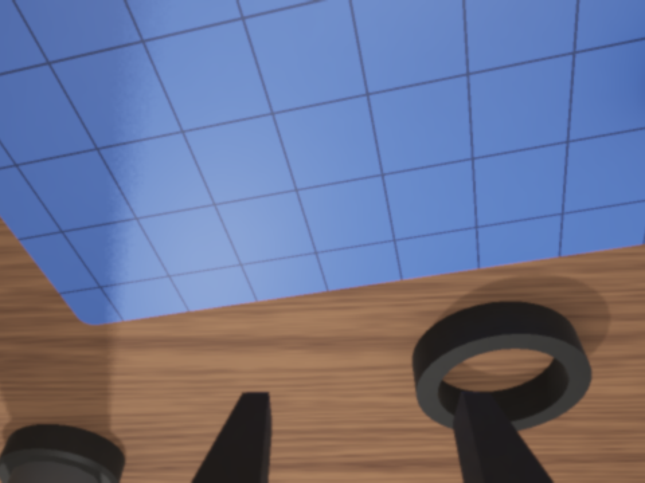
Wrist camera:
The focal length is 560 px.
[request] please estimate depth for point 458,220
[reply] 27.5 centimeters
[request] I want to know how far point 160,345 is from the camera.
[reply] 34.6 centimeters
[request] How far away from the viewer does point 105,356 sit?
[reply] 35.4 centimeters
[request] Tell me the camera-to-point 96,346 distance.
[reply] 34.8 centimeters
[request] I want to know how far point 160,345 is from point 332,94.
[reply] 20.0 centimeters
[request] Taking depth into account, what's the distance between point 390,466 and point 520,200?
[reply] 26.9 centimeters
